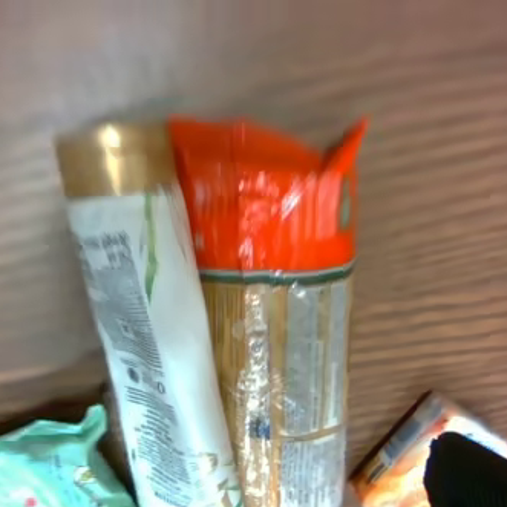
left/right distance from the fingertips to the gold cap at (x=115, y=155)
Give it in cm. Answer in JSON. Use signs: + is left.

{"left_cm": 3}

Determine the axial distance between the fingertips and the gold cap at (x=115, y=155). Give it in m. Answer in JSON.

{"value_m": 0.11}

